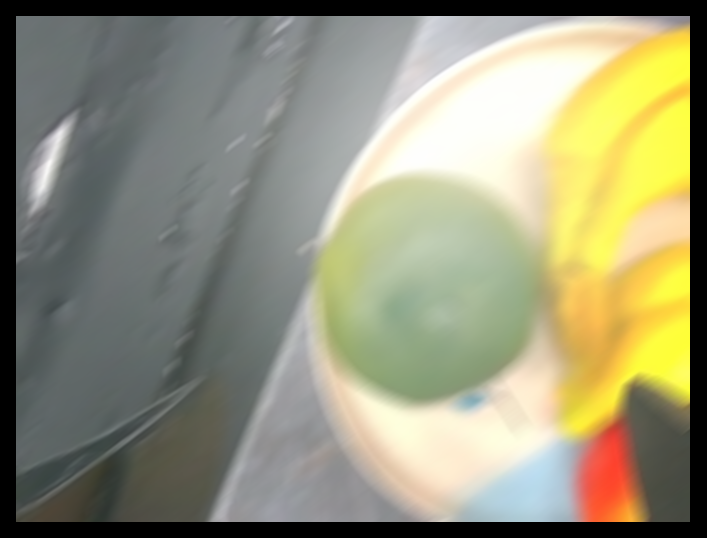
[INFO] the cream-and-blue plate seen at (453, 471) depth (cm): 28
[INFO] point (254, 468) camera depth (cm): 29
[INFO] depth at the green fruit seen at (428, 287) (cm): 21
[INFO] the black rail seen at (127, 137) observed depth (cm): 25
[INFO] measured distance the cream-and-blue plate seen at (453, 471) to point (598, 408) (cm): 7
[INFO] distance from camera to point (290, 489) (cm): 29
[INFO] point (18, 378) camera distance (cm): 27
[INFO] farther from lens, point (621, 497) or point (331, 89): point (331, 89)
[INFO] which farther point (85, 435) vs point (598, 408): point (85, 435)
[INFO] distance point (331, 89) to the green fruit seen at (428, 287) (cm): 10
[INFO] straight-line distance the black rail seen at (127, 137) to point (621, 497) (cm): 21
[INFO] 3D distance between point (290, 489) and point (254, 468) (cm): 2
